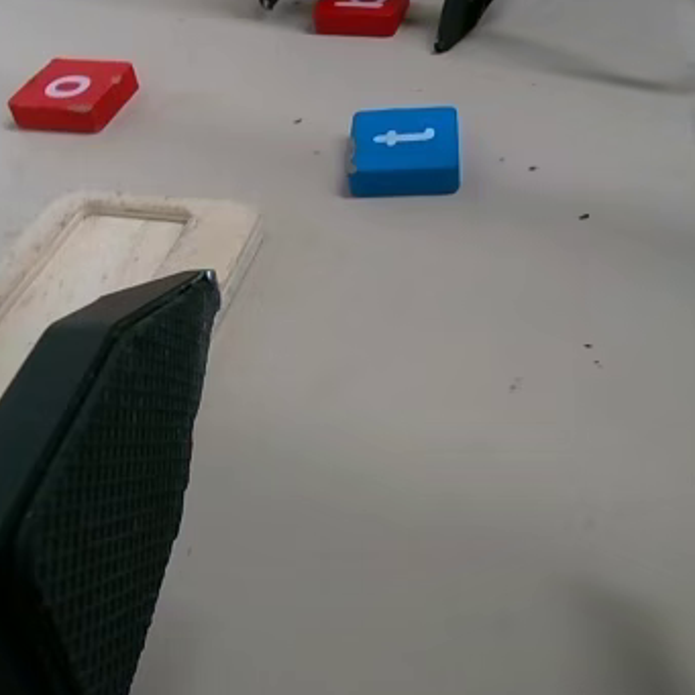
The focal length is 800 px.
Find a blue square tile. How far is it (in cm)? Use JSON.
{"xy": [406, 153], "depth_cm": 22.4}
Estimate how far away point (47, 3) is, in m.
0.33
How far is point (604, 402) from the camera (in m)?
0.17
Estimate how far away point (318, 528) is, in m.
0.15
